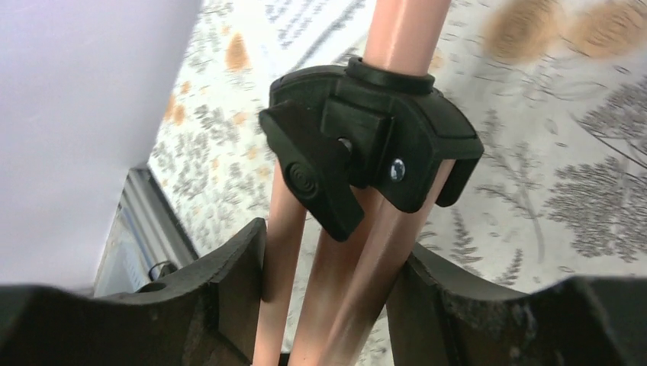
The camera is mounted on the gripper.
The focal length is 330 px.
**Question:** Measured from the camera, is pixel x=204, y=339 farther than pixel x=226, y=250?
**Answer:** no

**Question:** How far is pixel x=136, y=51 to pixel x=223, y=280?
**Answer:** 19.0 inches

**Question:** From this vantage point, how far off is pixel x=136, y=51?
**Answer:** 17.6 inches

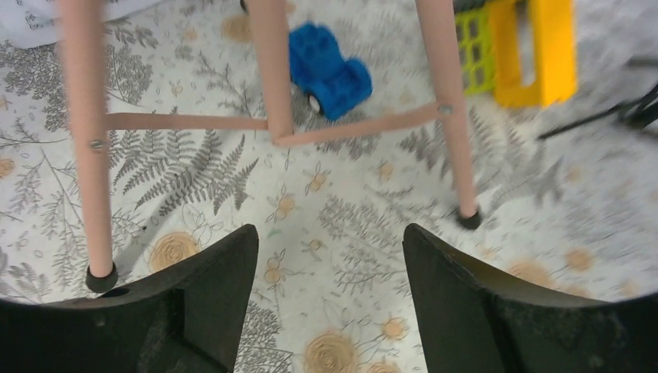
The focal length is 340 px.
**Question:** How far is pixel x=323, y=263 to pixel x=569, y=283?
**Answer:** 8.2 inches

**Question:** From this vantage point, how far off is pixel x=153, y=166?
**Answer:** 11.5 inches

